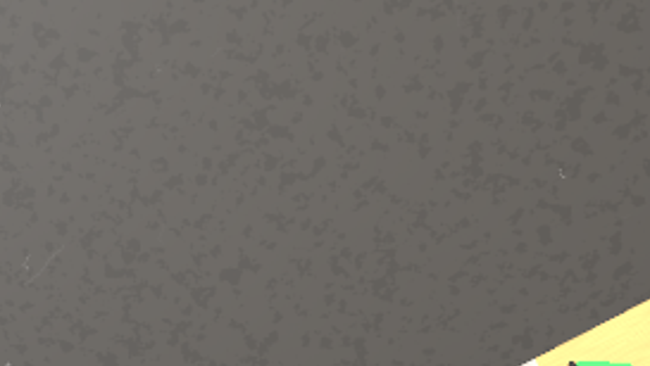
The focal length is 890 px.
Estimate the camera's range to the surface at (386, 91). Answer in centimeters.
About 35.8 centimeters.
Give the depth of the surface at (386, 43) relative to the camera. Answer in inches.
Maybe 13.8 inches.
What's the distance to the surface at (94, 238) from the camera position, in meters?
Somewhere near 0.372 meters.
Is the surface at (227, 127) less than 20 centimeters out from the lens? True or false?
false
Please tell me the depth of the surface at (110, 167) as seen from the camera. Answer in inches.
14.1 inches or so.
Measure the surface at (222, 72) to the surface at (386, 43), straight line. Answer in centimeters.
It comes to 6.4 centimeters.
